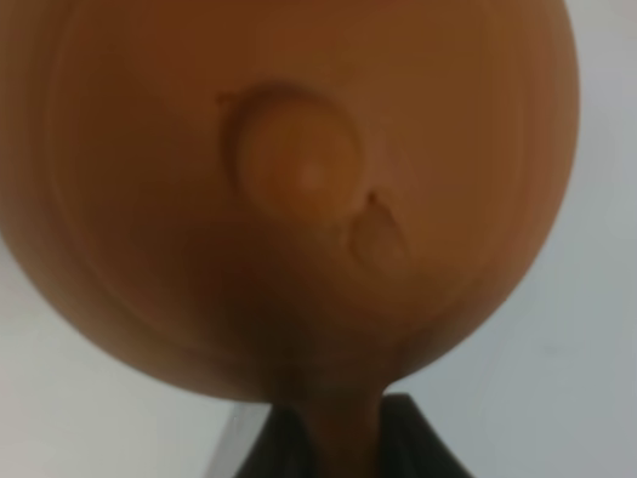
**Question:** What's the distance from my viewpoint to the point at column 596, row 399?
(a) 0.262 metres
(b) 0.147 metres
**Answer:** a

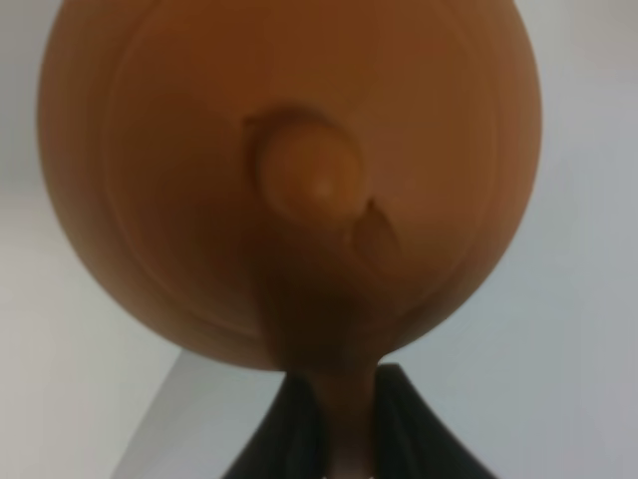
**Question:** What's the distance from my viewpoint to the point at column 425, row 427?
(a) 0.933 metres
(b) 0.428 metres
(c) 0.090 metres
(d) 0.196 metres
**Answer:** c

